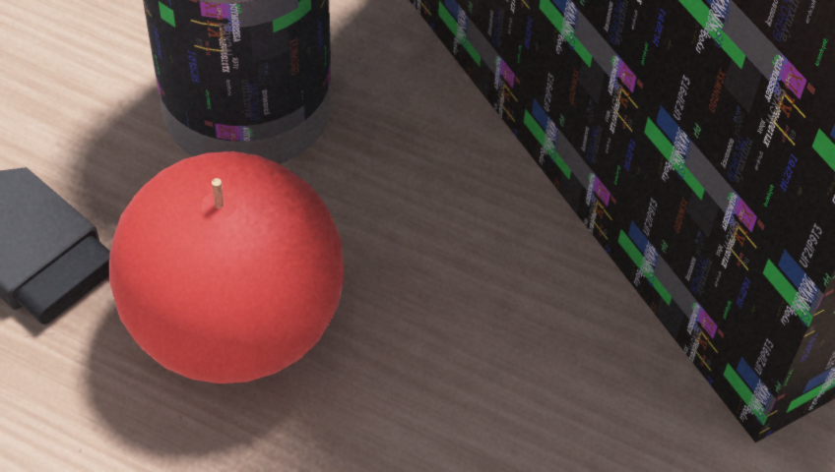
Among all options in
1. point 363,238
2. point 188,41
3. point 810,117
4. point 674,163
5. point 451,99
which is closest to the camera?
point 810,117

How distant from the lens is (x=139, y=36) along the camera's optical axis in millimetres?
523

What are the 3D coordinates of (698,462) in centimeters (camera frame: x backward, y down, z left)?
(-43.8, 6.4, -8.0)

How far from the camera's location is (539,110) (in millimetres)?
478

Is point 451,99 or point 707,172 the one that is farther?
point 451,99

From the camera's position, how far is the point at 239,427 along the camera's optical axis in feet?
1.444

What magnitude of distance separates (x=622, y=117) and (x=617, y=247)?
0.053 m

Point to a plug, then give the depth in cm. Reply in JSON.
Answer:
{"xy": [44, 248], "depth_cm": 46.0}

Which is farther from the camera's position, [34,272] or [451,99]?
[451,99]

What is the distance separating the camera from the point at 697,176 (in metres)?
0.407

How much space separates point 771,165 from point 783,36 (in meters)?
0.039

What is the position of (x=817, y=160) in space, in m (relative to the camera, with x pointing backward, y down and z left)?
(-0.354, -0.017, -0.092)

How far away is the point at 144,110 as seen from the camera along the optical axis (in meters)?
0.505

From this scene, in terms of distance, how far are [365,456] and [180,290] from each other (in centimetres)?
7.5

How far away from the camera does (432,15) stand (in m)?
0.522

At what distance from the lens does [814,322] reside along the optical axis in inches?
15.29

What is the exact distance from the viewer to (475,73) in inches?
20.09

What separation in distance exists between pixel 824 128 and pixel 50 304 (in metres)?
0.229
